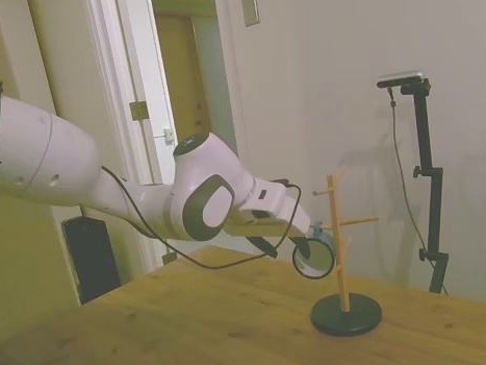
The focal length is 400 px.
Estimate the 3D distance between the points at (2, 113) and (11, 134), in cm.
2.4
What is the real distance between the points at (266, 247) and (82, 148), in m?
0.48
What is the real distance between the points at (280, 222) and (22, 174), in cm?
42.8
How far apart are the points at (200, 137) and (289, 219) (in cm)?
21.0
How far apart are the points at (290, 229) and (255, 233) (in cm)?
9.3
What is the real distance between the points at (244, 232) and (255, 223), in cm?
5.5
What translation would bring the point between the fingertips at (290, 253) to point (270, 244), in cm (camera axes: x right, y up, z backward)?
-4.5, 1.9, -0.8
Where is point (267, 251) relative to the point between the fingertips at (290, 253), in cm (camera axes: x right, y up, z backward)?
-5.0, 0.4, -0.7
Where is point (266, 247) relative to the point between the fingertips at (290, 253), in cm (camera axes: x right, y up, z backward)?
-5.2, 1.4, 0.1
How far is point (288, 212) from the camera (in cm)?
72.1
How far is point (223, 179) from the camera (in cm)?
65.9
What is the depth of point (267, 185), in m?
0.73
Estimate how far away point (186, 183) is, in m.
0.64
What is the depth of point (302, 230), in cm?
74.2
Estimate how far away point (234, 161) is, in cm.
69.3
